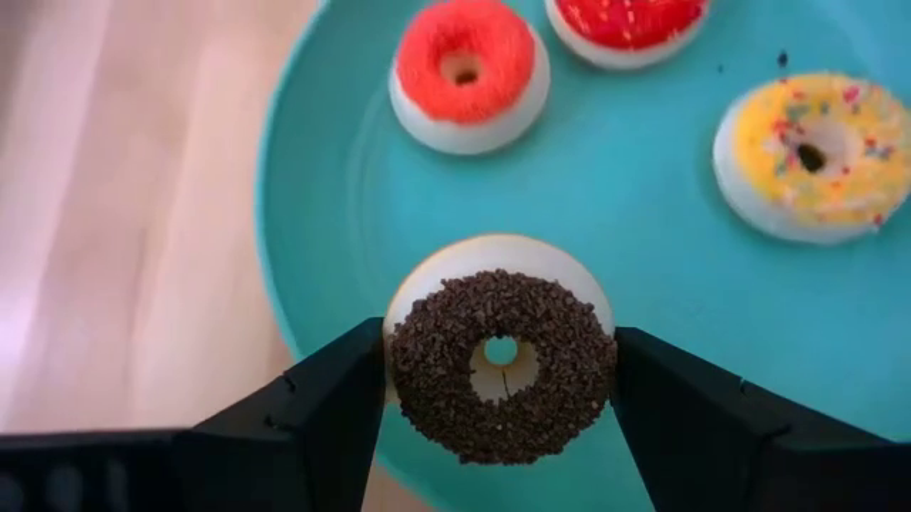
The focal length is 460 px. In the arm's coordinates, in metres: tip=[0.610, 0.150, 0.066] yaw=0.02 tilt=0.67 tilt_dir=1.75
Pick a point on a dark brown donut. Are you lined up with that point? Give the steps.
Dark brown donut: pixel (501, 364)
Where the gripper would land if lowered vertically: (502, 340)
Offset right in the image ≈ 0.000 m
Offset up in the image ≈ -0.007 m
Image right, in the arm's axes = (cos(yaw), sin(yaw)) = (cos(0.02), sin(0.02)) = (1.000, 0.020)
Image up, in the arm's axes = (-sin(yaw), cos(yaw)) = (-0.020, 1.000)
Move = offset right × image right + offset up × image up = 0.000 × (1.000, 0.020) + (-0.007) × (-0.020, 1.000) = (0.000, -0.007) m
New position = tip + move = (0.610, 0.150) + (0.000, -0.007) = (0.610, 0.143) m
Distance to move = √(0.000² + (-0.007)²) = 0.007 m
Lined up (within 0.02 m)? 0.007 < 0.02, so yes
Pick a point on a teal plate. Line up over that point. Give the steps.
Teal plate: pixel (328, 185)
Where the gripper would land if lowered vertically: (502, 340)
Offset right in the image ≈ -0.053 m
Offset up in the image ≈ 0.050 m
Image right, in the arm's axes = (cos(yaw), sin(yaw)) = (cos(0.02), sin(0.02)) = (1.000, 0.020)
Image up, in the arm's axes = (-sin(yaw), cos(yaw)) = (-0.020, 1.000)
Move = offset right × image right + offset up × image up = -0.053 × (1.000, 0.020) + 0.050 × (-0.020, 1.000) = (-0.054, 0.049) m
New position = tip + move = (0.610, 0.150) + (-0.054, 0.049) = (0.556, 0.199) m
Distance to move = √((-0.054)² + 0.049²) = 0.073 m
Lined up to begin with (within 0.02 m)? 0.073 ≥ 0.02, so no
